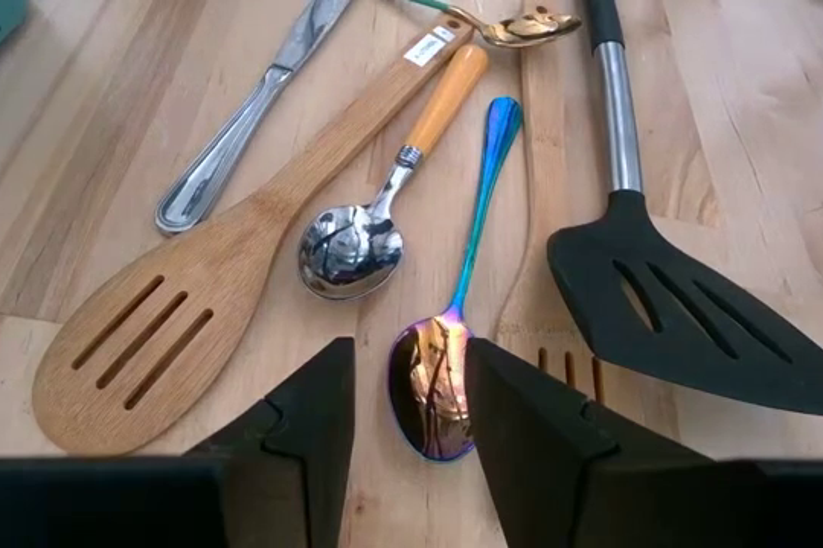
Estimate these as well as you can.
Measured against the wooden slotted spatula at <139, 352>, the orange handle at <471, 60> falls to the right in the image.
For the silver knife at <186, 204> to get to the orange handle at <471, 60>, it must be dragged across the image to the right.
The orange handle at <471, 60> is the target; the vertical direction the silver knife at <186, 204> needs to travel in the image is up.
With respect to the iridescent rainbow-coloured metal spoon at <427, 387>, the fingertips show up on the left side of the frame.
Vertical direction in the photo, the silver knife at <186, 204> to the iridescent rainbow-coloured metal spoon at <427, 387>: down.
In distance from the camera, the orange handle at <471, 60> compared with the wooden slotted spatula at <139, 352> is farther.
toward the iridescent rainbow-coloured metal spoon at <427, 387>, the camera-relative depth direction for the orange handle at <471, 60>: closer
